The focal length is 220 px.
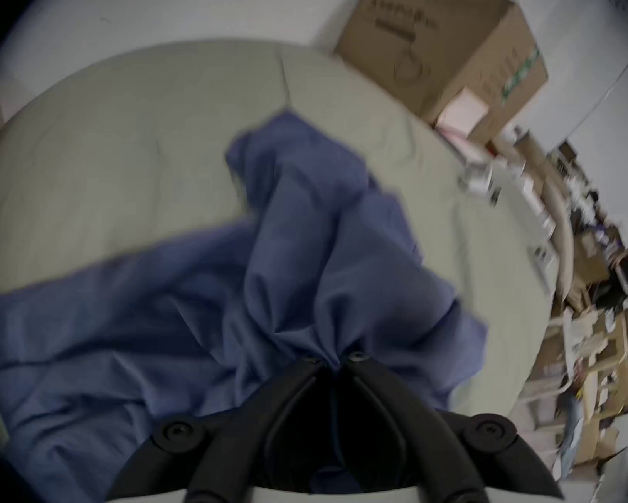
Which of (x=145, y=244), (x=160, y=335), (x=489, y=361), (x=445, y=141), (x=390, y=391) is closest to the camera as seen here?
(x=390, y=391)

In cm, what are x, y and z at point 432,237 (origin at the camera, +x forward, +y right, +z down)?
(23.3, 13.9, -1.7)

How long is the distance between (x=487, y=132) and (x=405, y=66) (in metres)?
0.446

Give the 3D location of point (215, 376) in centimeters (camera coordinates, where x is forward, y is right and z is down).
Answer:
(11.2, -6.2, 7.5)

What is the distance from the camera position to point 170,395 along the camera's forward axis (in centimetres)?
9.6

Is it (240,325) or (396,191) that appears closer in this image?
(240,325)

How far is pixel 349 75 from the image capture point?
0.457 metres

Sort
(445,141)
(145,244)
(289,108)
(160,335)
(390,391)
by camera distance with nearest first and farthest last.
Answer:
(390,391) → (160,335) → (145,244) → (289,108) → (445,141)

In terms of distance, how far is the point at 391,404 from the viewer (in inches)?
2.19

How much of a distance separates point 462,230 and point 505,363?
0.198 meters

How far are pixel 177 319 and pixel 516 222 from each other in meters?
0.671

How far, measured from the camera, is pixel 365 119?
1.075 ft

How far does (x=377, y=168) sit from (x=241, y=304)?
229 mm

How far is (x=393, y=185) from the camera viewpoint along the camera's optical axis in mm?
255

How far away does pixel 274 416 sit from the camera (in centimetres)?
5.4

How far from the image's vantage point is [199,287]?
0.431 ft

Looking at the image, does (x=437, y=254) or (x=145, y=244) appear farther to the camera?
(x=437, y=254)

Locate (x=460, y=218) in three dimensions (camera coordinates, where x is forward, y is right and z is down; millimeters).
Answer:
(281, 221, -52)

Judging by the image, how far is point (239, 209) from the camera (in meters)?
0.172

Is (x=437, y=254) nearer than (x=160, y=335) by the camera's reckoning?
No

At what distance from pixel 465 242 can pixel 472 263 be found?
32 mm

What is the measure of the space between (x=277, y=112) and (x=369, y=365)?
304mm

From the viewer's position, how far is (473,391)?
15.3 cm
